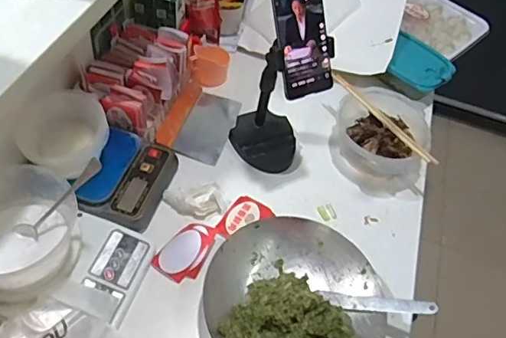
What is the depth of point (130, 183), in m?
0.71
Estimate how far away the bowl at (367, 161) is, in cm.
80.9
